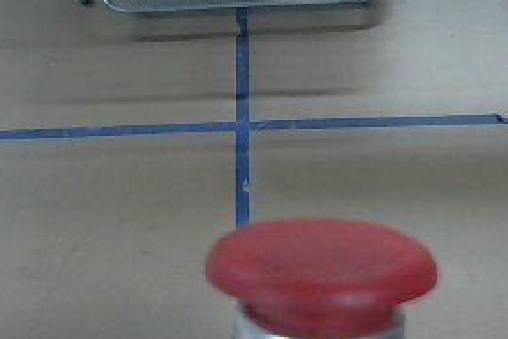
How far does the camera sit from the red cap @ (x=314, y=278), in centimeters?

12.4 cm or so.

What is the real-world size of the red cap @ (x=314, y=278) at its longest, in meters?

Somewhere around 0.037 m.

